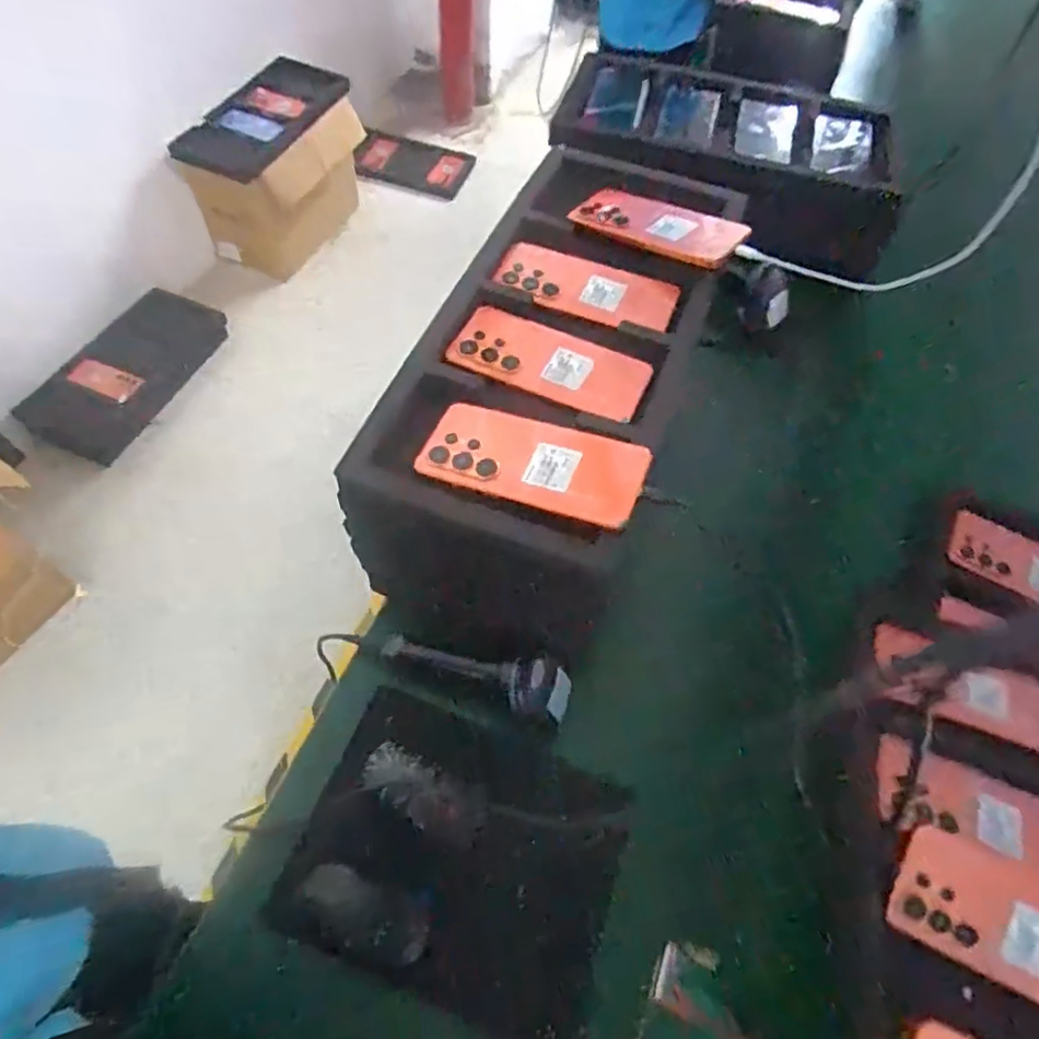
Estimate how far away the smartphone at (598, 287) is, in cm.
62.9
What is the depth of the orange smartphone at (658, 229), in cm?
66.8
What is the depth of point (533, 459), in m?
0.51
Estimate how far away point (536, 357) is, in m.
0.57
